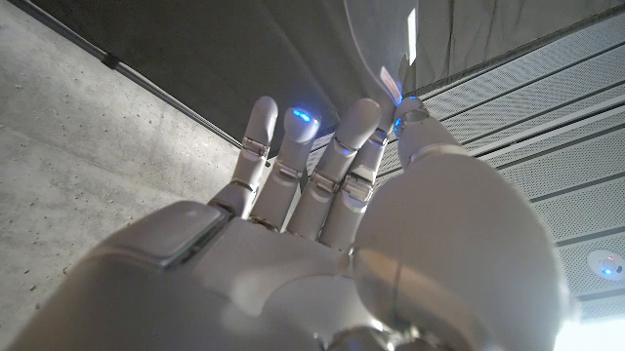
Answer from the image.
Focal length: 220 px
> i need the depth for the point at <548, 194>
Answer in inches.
40.5 inches.
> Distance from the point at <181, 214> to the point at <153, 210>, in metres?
0.663 metres.
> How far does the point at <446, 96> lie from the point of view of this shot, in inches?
55.4 inches.
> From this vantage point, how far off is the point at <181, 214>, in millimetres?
69 millimetres.
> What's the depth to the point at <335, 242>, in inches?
4.3 inches.
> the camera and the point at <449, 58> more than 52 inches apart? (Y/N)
N.
